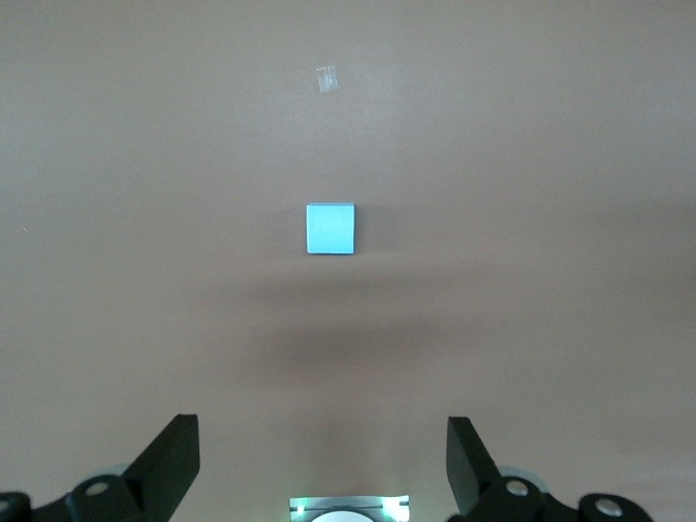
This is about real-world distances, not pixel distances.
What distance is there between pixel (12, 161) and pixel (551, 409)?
865 millimeters
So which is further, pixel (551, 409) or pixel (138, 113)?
Pixel (551, 409)
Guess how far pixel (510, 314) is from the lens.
618 millimeters
